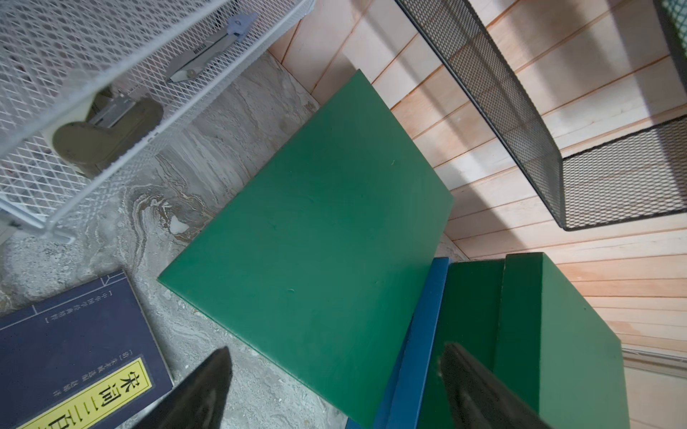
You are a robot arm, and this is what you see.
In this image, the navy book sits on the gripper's left.
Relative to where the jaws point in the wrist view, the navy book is 133 mm down.
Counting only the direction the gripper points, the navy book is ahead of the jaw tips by 78 mm.
